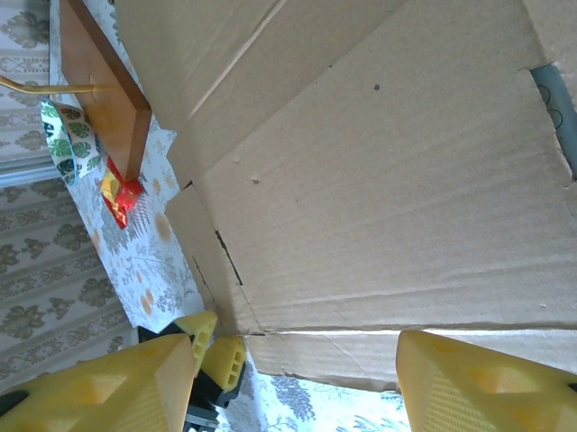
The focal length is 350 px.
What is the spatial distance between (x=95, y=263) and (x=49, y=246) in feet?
0.323

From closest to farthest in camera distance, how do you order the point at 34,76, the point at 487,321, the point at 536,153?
the point at 536,153, the point at 487,321, the point at 34,76

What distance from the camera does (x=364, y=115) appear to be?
0.197 metres

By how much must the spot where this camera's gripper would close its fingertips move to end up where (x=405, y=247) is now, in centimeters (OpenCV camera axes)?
(6.5, -1.7, 11.0)

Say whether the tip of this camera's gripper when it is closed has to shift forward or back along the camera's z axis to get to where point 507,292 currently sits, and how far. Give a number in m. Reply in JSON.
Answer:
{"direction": "forward", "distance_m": 0.077}

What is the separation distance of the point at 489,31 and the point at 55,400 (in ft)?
0.608

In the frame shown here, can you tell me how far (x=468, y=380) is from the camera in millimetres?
67

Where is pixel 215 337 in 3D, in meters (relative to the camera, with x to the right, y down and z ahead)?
(-0.091, 0.147, 0.421)

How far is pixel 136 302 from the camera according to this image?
0.627 meters

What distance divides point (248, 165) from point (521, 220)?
0.193 meters

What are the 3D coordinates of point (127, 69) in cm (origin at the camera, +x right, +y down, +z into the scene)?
(-18.3, -16.4, 39.1)

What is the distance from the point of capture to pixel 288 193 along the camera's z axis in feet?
0.856

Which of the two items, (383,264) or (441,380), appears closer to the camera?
(441,380)

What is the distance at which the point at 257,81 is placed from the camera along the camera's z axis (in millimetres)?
250

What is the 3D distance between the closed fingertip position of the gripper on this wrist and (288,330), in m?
0.229

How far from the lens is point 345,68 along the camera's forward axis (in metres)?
0.196

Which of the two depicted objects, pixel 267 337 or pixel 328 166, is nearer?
pixel 328 166

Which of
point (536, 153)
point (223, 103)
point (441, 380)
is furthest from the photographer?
point (223, 103)

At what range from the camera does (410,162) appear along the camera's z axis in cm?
18.7

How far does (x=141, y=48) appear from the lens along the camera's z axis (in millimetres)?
355

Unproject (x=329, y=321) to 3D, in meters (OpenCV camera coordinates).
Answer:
(0.029, 0.081, 0.270)

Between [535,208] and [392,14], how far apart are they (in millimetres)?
112

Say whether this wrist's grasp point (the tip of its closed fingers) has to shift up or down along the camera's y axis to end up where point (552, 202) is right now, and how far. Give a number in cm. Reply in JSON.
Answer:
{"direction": "up", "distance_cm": 4.1}

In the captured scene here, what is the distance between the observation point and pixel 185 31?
293 millimetres

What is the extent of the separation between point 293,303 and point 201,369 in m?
0.149

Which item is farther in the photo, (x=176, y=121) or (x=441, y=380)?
(x=176, y=121)

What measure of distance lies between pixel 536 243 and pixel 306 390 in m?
0.240
